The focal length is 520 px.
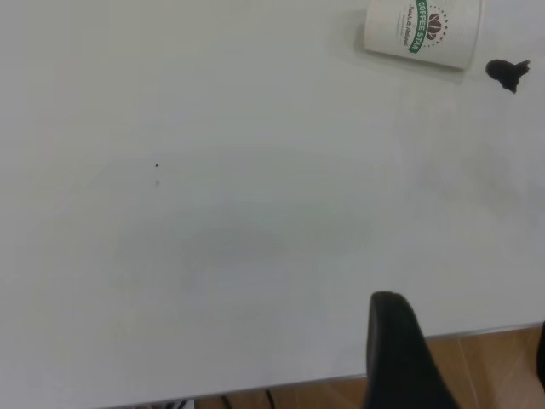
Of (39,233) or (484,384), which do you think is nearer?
(39,233)

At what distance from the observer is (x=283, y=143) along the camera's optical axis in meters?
0.56

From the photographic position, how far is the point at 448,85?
588 mm

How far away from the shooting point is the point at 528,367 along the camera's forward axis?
1.49 meters

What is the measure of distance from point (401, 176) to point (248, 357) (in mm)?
238

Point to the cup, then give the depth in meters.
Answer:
[423, 31], 0.543 meters

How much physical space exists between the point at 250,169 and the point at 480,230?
0.24m

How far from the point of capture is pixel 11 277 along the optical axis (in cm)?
49.4

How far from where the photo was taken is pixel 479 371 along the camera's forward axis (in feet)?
4.88

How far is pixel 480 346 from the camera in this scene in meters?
1.52

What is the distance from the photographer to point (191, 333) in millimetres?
472

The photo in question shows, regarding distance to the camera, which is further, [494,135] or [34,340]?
[494,135]

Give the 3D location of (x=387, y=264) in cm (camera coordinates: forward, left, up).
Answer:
(49.9, -10.5, -5.2)

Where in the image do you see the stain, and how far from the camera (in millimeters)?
(508, 72), 596 millimeters

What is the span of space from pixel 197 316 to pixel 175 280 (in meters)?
0.04

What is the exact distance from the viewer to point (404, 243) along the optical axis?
50.8cm

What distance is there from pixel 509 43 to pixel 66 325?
56.6 cm

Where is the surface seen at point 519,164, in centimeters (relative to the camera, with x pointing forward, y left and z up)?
(54.5, -25.0, 4.8)

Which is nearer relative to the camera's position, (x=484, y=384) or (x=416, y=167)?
(x=416, y=167)
